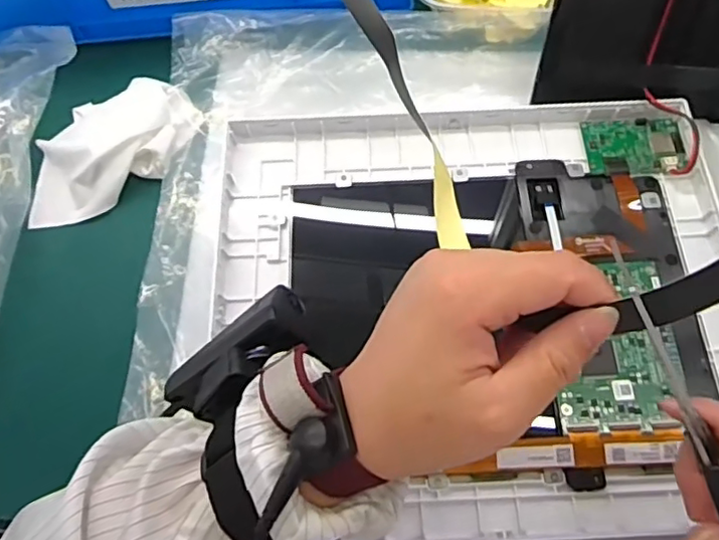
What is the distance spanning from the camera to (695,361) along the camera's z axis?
1.107ft

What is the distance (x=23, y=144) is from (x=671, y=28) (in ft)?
1.40

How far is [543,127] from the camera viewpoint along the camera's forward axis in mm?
401

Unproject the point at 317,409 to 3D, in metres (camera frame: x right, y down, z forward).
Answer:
(-0.014, 0.048, 0.217)

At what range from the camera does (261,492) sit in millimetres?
214

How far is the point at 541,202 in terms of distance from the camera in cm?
37.6

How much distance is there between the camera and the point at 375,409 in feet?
0.68

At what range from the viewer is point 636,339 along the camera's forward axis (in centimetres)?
33.8

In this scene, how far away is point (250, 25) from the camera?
40.9 centimetres

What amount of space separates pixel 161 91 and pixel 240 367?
0.24m

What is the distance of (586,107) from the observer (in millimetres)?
393

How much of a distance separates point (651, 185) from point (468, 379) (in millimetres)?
251

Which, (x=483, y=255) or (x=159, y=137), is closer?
(x=483, y=255)

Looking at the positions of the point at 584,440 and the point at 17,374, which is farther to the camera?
the point at 17,374

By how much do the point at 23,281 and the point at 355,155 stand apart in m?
0.23

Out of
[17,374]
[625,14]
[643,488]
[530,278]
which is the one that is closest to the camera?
[530,278]

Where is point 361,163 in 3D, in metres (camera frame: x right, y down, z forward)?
(0.002, -0.071, 0.396)

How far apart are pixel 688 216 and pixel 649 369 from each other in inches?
4.28

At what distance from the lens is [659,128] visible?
393 millimetres

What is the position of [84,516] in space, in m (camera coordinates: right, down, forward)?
(-0.107, 0.096, 0.250)

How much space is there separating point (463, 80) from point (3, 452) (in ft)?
1.24

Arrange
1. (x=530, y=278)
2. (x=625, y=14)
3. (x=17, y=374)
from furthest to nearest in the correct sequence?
(x=17, y=374)
(x=625, y=14)
(x=530, y=278)

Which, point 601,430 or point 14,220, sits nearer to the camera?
point 601,430
